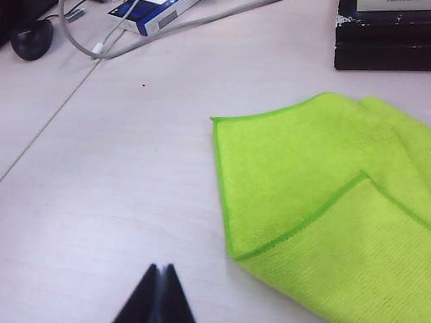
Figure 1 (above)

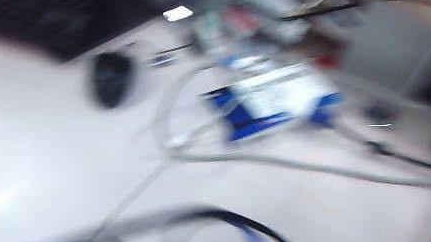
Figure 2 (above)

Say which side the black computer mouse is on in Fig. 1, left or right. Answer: Left
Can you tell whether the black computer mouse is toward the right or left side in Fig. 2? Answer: Left
